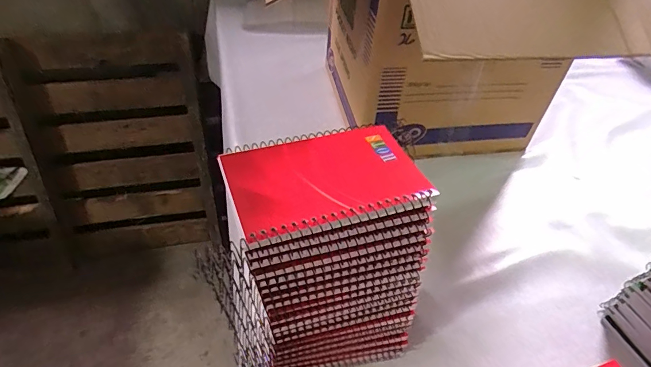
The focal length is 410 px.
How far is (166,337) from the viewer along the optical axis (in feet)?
3.928

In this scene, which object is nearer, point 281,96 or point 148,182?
point 281,96

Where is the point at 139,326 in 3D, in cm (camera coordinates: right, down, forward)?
(-55.4, 42.6, 121.1)

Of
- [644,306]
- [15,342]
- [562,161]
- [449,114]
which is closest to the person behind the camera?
[644,306]

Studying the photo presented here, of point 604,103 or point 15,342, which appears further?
point 15,342

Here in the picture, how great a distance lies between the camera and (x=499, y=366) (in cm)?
41.5

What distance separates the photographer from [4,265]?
1.229 meters

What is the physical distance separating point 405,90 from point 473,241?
0.215 metres

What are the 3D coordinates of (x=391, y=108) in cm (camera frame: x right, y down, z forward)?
(8.9, -10.0, 55.1)

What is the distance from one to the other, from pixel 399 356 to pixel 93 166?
1.139 meters

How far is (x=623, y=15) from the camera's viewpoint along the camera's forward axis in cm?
41.8

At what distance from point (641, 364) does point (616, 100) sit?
1.836ft

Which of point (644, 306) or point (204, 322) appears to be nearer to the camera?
point (644, 306)

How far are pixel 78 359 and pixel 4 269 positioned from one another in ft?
1.246

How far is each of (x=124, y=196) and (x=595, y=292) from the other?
49.57 inches

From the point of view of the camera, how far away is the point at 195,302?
4.151 feet

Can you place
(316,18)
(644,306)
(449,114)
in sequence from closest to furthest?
(644,306) → (449,114) → (316,18)

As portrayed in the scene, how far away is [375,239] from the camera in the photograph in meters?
0.278

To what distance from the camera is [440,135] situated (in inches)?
23.56

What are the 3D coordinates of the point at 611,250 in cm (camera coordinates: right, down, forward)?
(36.8, 8.6, 52.8)

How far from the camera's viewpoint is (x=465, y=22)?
0.407 metres

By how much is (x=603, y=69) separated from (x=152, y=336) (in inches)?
52.26

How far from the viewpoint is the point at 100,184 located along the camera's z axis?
1.248 metres
